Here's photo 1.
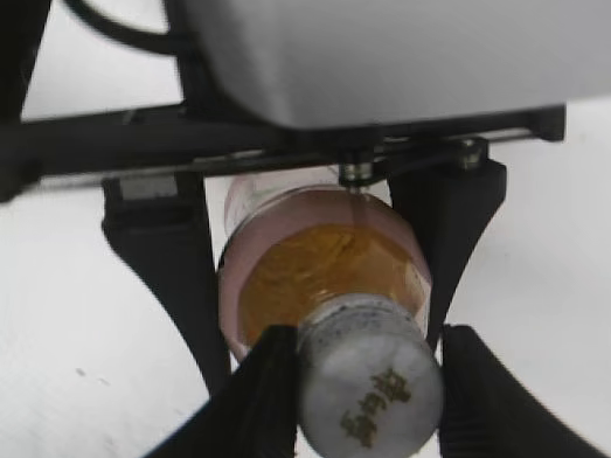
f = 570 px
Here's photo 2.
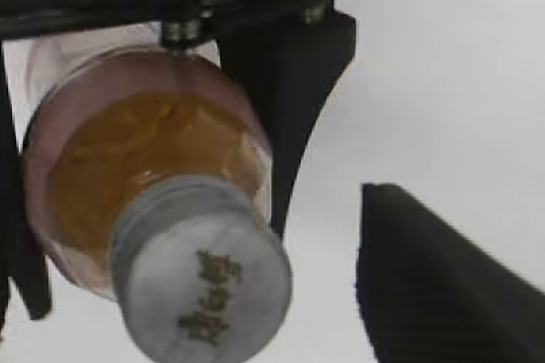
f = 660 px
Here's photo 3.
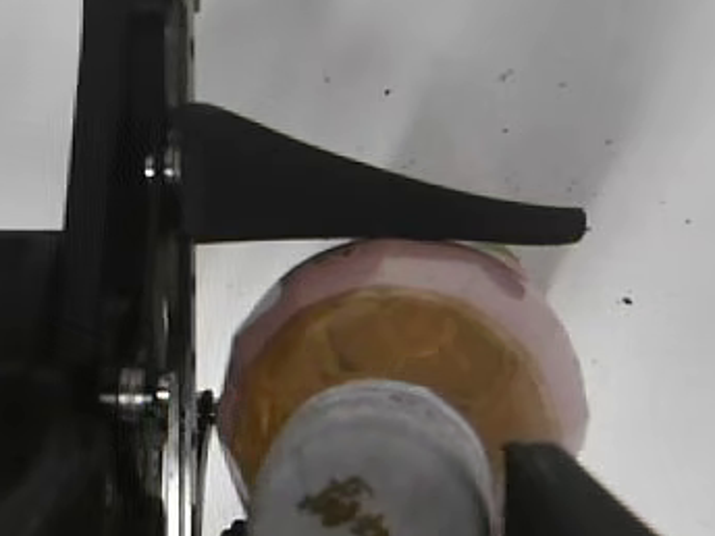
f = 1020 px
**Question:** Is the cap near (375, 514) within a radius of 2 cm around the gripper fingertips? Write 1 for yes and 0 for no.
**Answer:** 1

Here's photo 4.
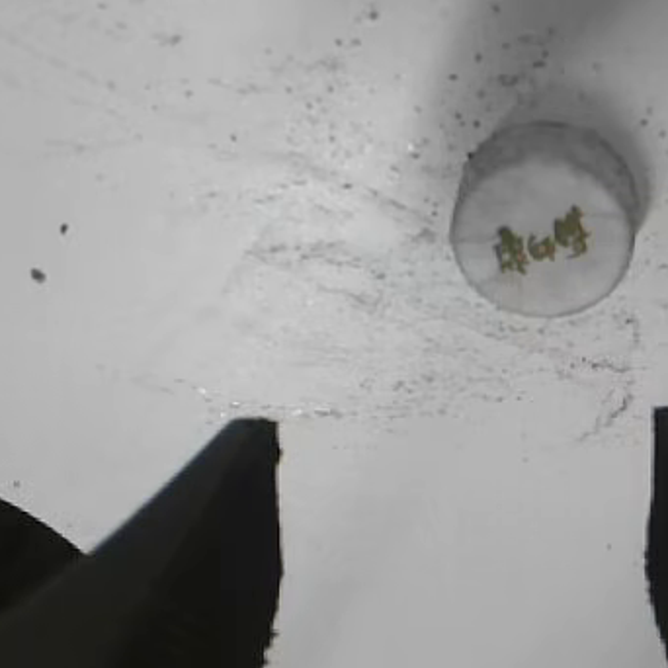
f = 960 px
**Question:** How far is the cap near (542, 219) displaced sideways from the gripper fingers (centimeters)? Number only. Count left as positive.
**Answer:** -1.2

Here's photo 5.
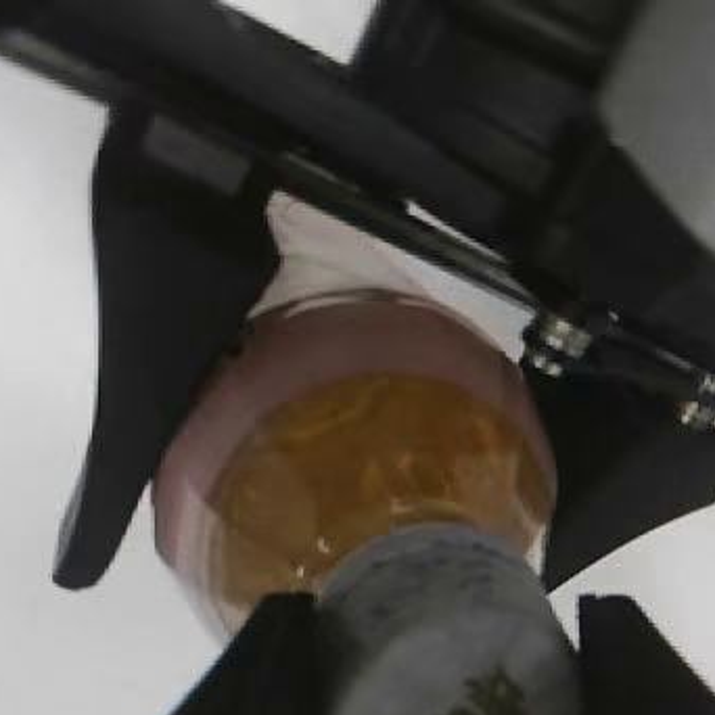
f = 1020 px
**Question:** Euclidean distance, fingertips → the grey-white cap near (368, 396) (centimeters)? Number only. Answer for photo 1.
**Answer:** 2.0

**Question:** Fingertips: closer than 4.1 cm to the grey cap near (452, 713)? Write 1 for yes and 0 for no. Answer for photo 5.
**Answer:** 1

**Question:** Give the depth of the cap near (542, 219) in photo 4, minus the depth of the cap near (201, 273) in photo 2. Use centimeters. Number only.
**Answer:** 4.0

